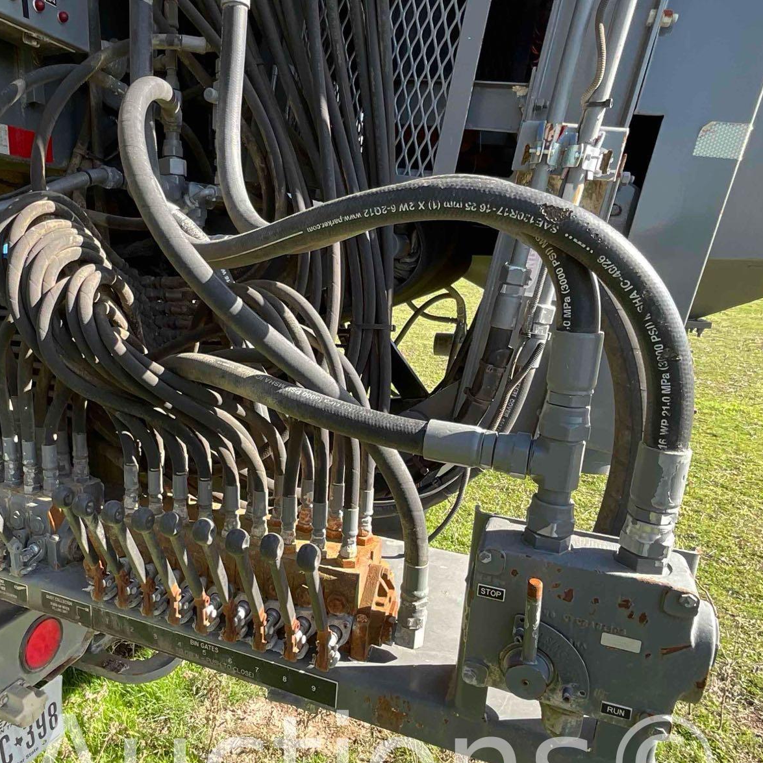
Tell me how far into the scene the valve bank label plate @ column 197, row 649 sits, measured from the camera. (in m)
1.023 m
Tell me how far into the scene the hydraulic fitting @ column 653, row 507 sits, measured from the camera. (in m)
0.732 m
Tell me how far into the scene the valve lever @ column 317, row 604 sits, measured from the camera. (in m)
0.910 m
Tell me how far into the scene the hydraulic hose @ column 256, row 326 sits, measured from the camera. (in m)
0.815 m
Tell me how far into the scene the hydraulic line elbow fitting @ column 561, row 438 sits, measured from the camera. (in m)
0.741 m
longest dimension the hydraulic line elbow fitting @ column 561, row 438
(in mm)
204 mm
